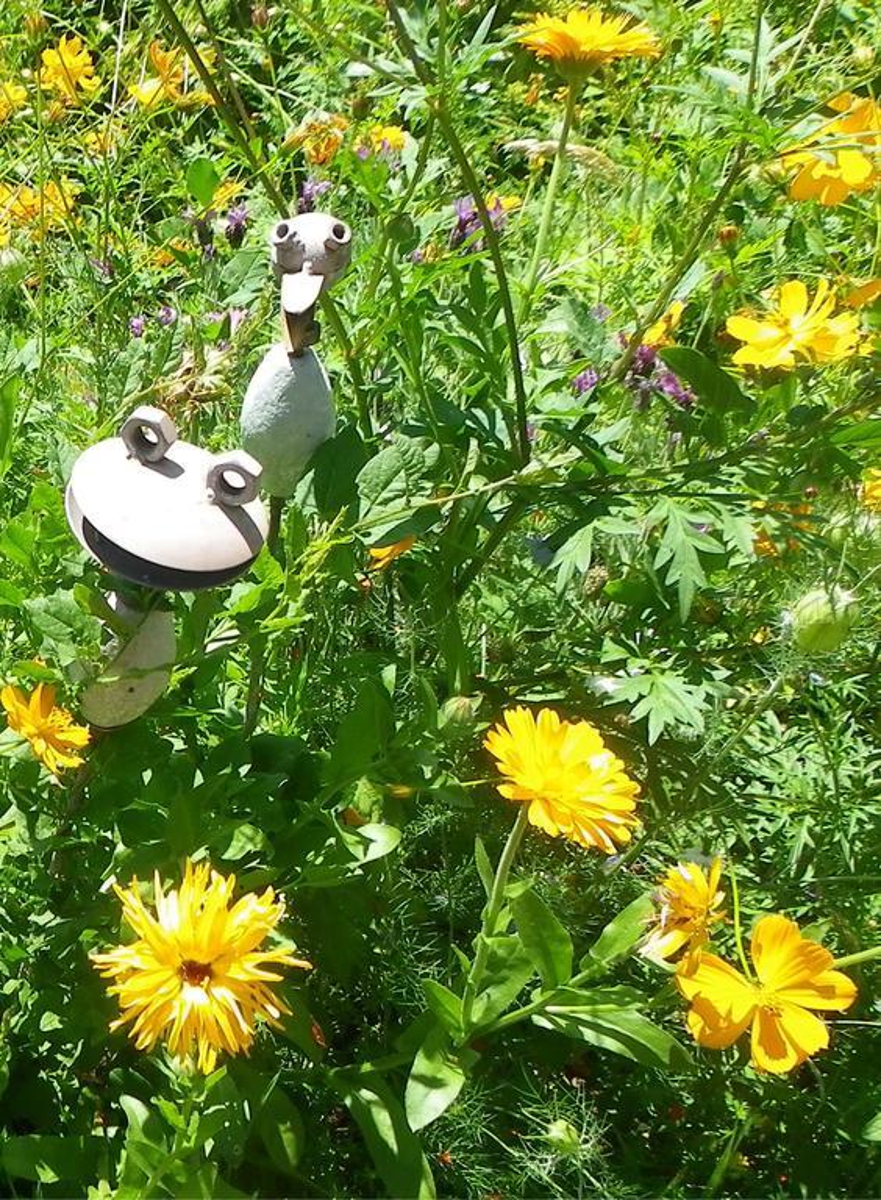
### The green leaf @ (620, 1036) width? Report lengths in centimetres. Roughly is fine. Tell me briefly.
To fit around the green leaf @ (620, 1036), the fingers should spread 2 cm.

